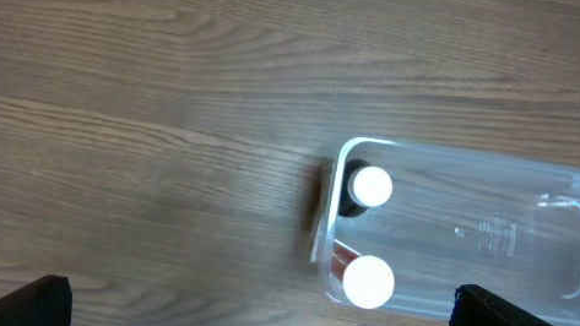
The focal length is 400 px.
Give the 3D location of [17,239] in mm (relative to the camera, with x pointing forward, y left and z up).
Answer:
(369, 267, -75)

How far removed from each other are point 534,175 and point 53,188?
49.8 centimetres

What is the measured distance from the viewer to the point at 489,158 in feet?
1.433

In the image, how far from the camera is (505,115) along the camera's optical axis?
17.46 inches

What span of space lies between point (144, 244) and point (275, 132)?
17.2 centimetres

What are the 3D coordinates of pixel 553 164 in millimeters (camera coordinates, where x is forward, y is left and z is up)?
(445, -281, -2)

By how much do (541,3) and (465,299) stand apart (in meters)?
0.486

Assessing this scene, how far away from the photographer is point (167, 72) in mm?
401

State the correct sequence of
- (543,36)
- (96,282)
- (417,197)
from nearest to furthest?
(96,282), (417,197), (543,36)

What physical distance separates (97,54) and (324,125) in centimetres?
24.5

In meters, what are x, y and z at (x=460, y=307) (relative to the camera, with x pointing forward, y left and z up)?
(0.097, -0.040, -0.034)

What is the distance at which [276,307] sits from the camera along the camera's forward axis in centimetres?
39.6

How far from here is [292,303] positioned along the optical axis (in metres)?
0.398

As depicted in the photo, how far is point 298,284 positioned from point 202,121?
19.0cm

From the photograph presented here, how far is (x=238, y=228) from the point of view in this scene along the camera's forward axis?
0.397 m

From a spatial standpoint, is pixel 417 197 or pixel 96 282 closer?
pixel 96 282

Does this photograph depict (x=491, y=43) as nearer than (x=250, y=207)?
No

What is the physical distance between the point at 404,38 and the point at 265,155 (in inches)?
7.73

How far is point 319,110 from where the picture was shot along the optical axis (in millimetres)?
418

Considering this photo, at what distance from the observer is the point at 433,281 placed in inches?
16.46

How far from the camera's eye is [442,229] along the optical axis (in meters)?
0.424

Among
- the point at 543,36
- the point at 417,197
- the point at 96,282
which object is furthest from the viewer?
the point at 543,36

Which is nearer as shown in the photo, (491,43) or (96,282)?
(96,282)
